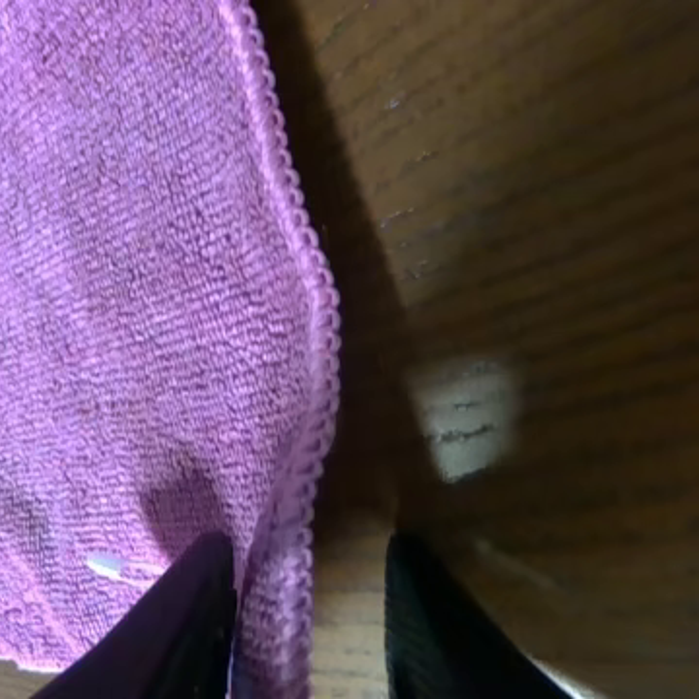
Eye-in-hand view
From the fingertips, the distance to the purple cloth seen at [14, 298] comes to 86 mm.
